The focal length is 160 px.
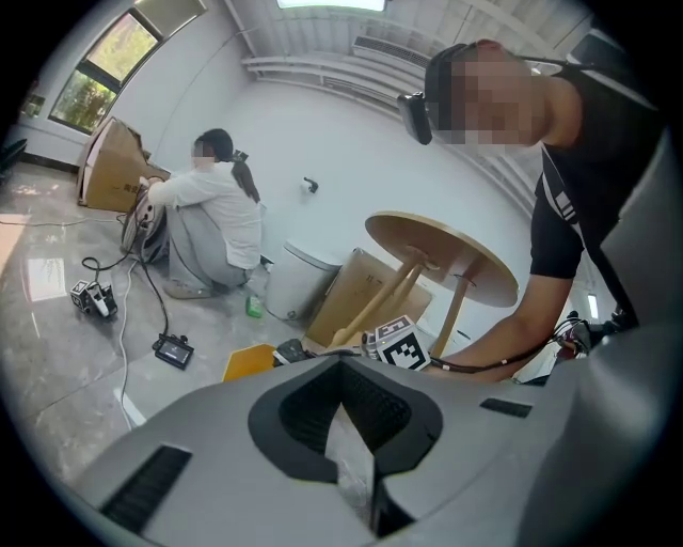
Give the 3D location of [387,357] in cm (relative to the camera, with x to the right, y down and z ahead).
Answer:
(6.4, 11.2, 20.2)

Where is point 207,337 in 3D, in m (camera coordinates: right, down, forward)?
(-0.541, 0.251, 0.522)

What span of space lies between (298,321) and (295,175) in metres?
1.558

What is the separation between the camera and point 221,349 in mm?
520

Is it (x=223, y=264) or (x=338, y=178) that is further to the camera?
(x=338, y=178)

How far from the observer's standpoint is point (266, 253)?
1724 millimetres

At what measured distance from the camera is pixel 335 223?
65.48 inches

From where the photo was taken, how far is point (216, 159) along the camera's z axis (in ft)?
1.676

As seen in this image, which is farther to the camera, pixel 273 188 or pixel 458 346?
pixel 273 188

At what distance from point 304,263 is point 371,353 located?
0.717m

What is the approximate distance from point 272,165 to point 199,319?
1844 mm

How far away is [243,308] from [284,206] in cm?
125.3

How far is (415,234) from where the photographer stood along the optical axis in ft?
1.262

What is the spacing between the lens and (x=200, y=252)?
0.576 metres

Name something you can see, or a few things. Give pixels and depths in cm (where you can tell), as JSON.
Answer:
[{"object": "white bin", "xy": [295, 283], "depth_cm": 91.7}, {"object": "crouching person", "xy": [208, 224], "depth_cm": 58.2}, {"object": "cardboard box", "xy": [347, 299], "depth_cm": 95.5}, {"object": "thin whitish scrap", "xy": [347, 454]}]

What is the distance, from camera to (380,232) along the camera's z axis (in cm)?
53.1

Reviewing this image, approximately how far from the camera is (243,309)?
2.793 ft

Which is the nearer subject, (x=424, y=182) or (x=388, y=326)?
(x=388, y=326)
